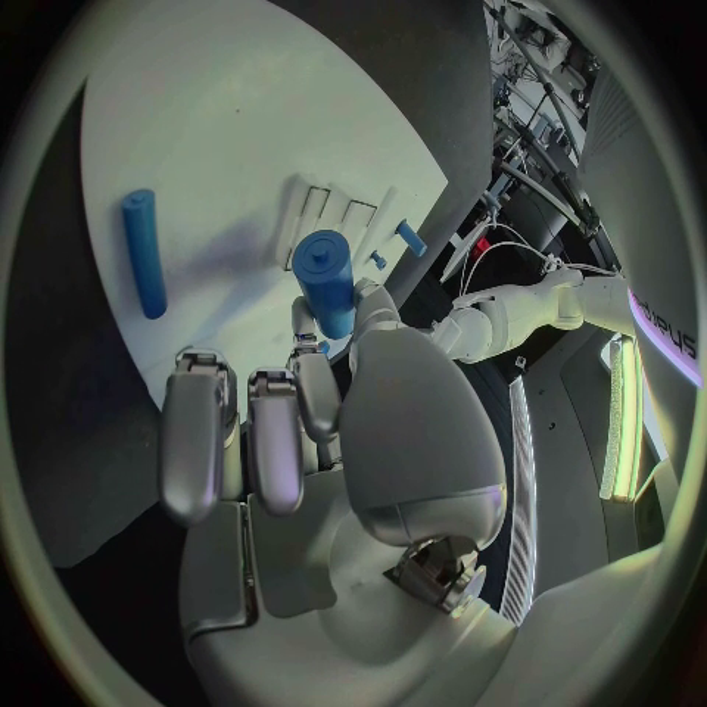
What's the range from the camera to the surface at (198, 311) in mm? Return JSON. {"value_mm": 110}
Can you tell how far the surface at (501, 377) is from the camera in mm? Return JSON. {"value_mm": 2390}
Range to the surface at (340, 173) in mm? Return JSON. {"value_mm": 120}
Need depth of the surface at (257, 358) from the camera. [mm] Return JSON. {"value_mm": 214}
distance the surface at (380, 152) and the surface at (501, 377)
[mm] Return JSON. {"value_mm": 3187}
Which has the larger distance to the camera, the surface at (380, 152) or the surface at (501, 386)? Return JSON. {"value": "surface at (501, 386)"}
What depth would a depth sensor at the camera report for the surface at (199, 199) in mm? Return JSON. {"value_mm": 68}
Estimate how far the surface at (199, 199) lies from the surface at (340, 173) in the physical scene. [mm] Return JSON. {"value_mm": 94}
